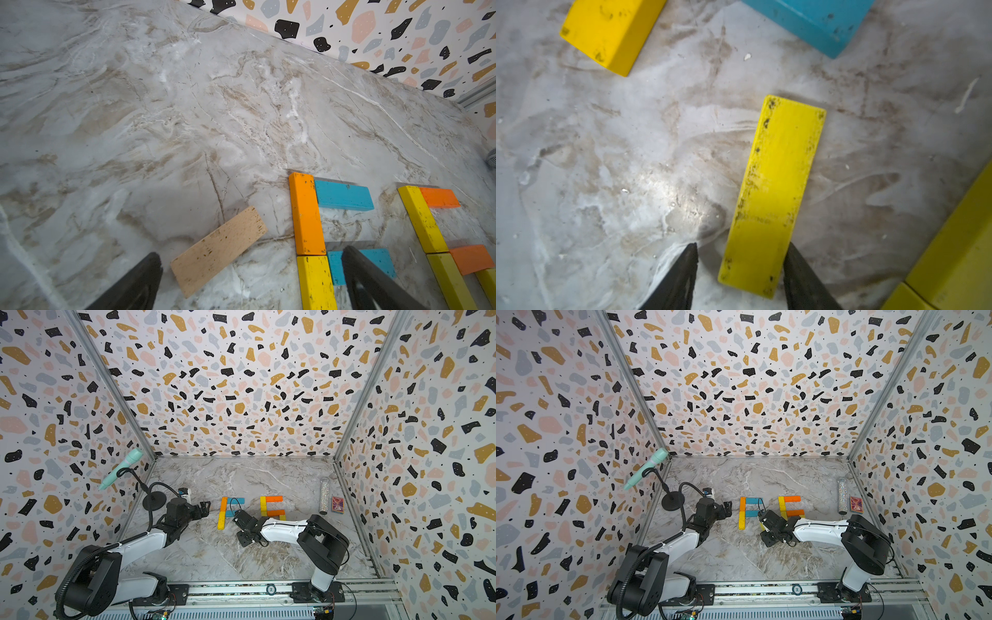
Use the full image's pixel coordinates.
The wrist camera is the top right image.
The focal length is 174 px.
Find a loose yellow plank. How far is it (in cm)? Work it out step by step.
Location: (775, 193)
Edge pixels: (741, 188), (800, 204)
Size in the image = √((800 - 741)² + (204 - 188)²) = 61 px
Actual size ≈ 2.9 cm
Depth = focal length × actual size / size in the image = 174 × 2.9 / 61 = 8.3 cm
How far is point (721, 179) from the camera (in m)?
0.098
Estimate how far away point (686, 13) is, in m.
0.094
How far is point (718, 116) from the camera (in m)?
0.096
